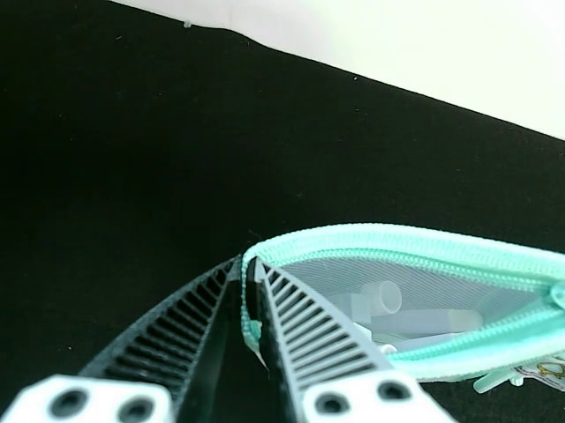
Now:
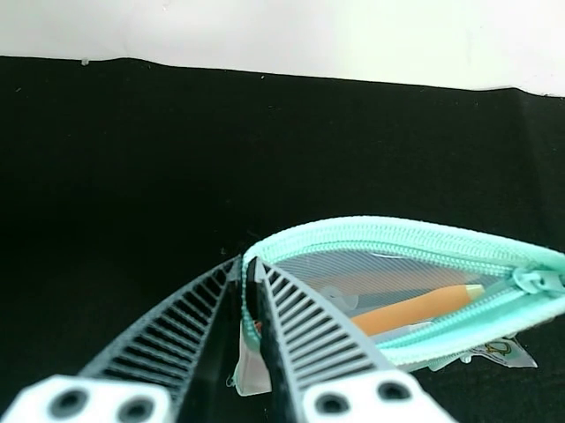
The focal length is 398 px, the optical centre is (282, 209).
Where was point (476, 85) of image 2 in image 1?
[561, 135]
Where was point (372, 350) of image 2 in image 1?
on the gripper
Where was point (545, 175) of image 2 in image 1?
out of view
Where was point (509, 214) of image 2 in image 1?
out of view
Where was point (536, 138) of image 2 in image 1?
out of view
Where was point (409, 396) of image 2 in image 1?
on the gripper
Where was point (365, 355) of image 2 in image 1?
on the gripper
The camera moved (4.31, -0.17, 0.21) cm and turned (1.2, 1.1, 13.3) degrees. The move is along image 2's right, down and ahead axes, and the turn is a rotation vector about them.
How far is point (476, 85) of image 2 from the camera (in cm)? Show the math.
Same point in image 1: (561, 135)
Lens distortion: small
Corrected for the turn = (561, 135) rotated by (-1.2, -1.1, -13.3) degrees = (525, 84)
Disparity in x = 525 - 476 = 49 px
Pixels from centre = 525 - 282 = 243 px
Depth = (focal length * move right - pixels from centre * move ahead) / disparity = (398 * 4.31 - 243 * 0.21) / 49 = (1715.38 - 51.03) / 49 = 1664.35 / 49 = 34.0 cm
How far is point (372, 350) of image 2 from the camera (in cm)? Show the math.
Same point in image 1: it moves with the camera, so can't triangulate
Depth ~ 8.8 cm
